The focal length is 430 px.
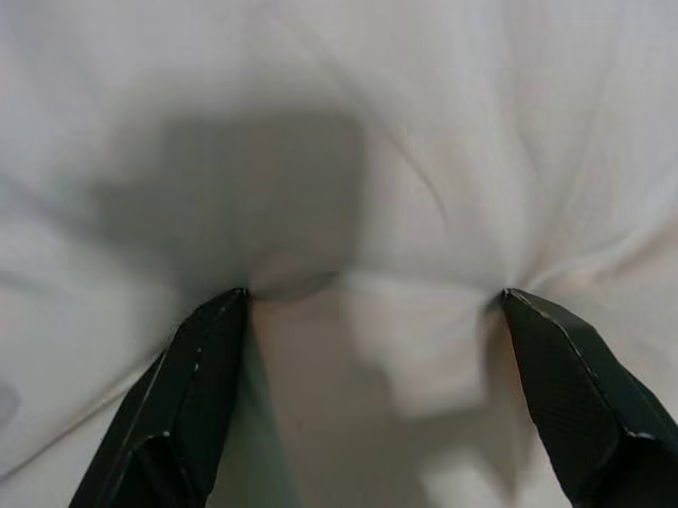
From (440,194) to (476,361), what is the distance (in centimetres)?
4.3

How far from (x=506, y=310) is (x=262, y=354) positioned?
0.192 ft

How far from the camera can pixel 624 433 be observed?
66 millimetres

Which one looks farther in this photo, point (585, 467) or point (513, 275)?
point (513, 275)

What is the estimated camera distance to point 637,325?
106 millimetres

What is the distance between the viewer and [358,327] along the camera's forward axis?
0.334 ft

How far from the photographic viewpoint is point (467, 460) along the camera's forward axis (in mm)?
105

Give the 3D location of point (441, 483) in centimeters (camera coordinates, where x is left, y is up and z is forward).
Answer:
(-2.4, -5.8, 10.4)

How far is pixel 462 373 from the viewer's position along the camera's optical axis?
4.19 inches

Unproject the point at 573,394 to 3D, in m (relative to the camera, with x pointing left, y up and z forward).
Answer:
(-0.042, -0.027, 0.078)

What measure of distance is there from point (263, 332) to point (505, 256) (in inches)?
2.32

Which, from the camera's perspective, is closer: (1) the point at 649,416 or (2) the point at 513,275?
(1) the point at 649,416

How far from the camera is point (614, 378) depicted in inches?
2.87

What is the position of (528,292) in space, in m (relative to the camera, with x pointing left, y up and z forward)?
(-0.044, -0.011, 0.102)

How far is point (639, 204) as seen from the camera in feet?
0.319

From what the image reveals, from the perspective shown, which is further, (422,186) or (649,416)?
(422,186)

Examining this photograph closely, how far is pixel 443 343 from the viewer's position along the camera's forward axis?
0.107 meters

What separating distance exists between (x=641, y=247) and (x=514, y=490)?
66 millimetres

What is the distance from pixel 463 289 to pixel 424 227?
21mm

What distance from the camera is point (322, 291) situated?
0.335 feet
